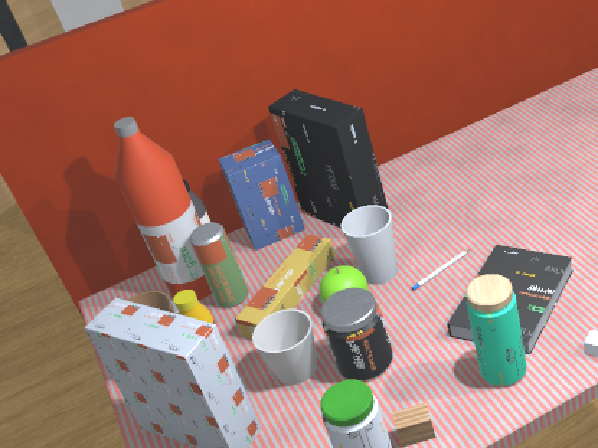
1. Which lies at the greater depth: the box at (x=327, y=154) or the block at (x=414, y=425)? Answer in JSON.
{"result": "box"}
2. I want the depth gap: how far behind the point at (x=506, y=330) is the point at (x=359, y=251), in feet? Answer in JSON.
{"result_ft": 0.8}
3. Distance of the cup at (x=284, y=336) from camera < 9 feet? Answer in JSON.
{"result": true}
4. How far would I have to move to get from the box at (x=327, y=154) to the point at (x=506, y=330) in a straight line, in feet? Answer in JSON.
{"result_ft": 1.5}
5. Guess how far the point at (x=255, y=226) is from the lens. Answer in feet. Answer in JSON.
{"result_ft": 4.9}
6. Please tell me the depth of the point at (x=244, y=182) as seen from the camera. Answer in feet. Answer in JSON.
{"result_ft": 4.7}
